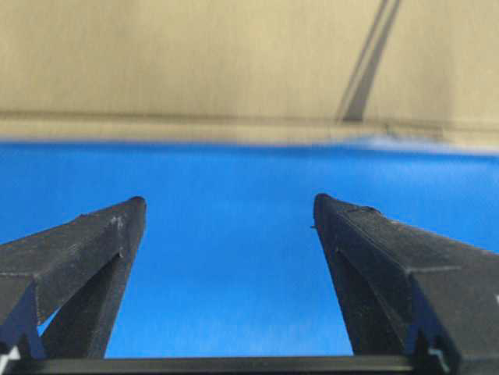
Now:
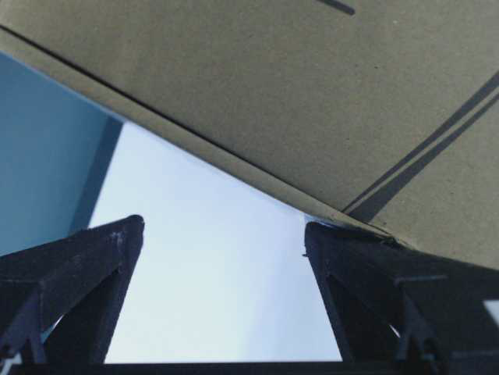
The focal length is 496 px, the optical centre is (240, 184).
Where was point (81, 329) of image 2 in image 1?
on the gripper
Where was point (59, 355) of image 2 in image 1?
on the gripper
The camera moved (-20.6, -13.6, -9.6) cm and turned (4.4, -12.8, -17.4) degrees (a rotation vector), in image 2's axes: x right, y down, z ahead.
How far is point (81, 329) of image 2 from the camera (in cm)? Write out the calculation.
Match in image 1: it moves with the camera, so can't triangulate
Depth ≈ 12.4 cm
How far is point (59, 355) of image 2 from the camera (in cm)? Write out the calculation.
Match in image 1: it moves with the camera, so can't triangulate
Depth ≈ 11.7 cm
